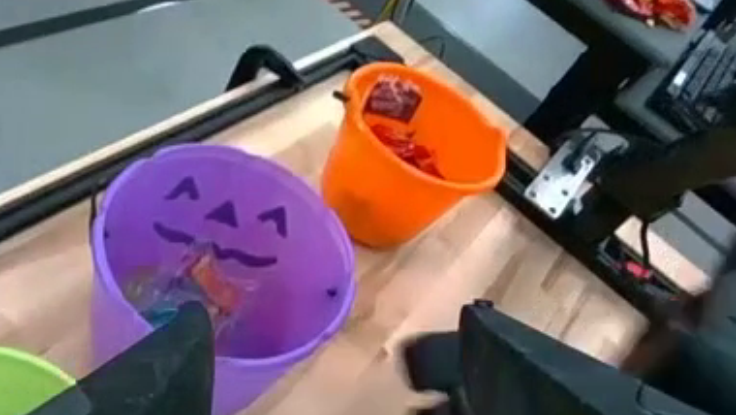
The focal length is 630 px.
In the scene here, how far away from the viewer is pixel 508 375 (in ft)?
0.298

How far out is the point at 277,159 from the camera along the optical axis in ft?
2.205

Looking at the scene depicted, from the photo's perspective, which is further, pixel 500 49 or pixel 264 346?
pixel 500 49

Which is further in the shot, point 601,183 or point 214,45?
point 214,45

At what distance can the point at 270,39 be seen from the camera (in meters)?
2.386

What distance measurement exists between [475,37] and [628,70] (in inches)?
85.50

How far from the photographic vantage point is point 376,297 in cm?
61.3

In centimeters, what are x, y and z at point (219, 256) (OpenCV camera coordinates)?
(-12.5, 4.2, 51.6)

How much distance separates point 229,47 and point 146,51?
0.328 meters

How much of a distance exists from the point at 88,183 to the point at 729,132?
51.1 centimetres

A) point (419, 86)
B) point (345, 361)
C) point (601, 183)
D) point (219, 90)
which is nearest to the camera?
point (345, 361)

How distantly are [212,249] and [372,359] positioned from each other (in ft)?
0.576

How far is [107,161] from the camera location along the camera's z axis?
54.5 cm

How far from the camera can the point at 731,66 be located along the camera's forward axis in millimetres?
1229

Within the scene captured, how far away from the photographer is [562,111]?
1123 millimetres

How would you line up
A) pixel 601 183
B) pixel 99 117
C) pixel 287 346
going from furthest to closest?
1. pixel 99 117
2. pixel 601 183
3. pixel 287 346

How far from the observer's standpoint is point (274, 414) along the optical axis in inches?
18.95

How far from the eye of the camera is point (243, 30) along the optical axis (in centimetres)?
234.7

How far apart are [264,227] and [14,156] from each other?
1.321 m

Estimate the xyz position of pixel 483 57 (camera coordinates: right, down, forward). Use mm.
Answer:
(521, -696, 3031)

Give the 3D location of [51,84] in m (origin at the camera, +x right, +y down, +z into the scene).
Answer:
(-0.924, -0.361, 1.729)

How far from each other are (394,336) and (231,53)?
72.30 inches
